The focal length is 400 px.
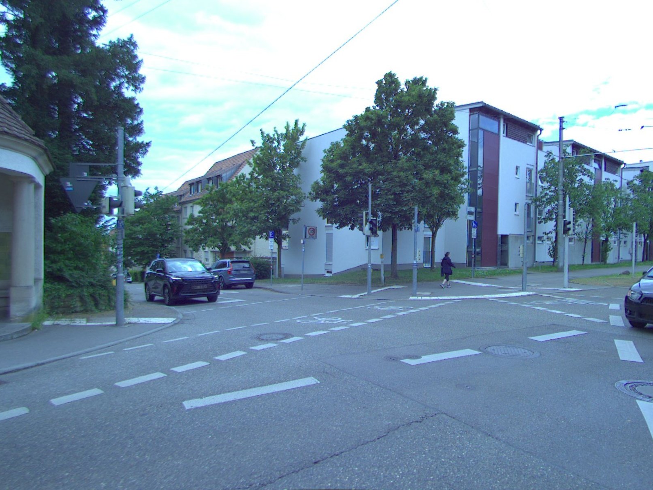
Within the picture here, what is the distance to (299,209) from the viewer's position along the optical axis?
3275cm

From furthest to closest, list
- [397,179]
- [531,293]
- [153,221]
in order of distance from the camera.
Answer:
[153,221] → [397,179] → [531,293]

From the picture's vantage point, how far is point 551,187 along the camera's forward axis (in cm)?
2983

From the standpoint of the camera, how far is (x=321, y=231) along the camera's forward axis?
99.8 ft

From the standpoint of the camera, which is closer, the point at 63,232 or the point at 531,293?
the point at 63,232

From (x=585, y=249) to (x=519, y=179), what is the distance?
14643mm

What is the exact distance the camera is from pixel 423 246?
101 ft

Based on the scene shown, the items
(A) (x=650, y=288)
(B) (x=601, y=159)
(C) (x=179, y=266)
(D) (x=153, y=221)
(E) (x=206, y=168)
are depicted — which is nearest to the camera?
(A) (x=650, y=288)

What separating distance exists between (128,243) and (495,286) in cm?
5015

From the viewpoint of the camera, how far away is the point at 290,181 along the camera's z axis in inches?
1337

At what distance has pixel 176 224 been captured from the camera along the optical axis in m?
57.1

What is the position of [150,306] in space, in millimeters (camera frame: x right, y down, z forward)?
(-5081, 1710, 11729)

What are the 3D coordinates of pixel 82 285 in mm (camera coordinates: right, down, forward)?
(-6235, 984, 10375)

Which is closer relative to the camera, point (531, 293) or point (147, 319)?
point (147, 319)

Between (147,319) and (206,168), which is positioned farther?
(206,168)

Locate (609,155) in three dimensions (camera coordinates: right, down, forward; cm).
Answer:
(3072, -934, 4301)

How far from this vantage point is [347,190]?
2066cm

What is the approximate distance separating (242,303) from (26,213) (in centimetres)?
636

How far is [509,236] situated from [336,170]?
707 inches

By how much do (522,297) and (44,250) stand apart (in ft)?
45.6

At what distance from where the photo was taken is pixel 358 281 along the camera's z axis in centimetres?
2021

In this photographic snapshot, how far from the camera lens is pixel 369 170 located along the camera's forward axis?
1873 centimetres

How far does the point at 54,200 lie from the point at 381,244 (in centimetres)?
1806
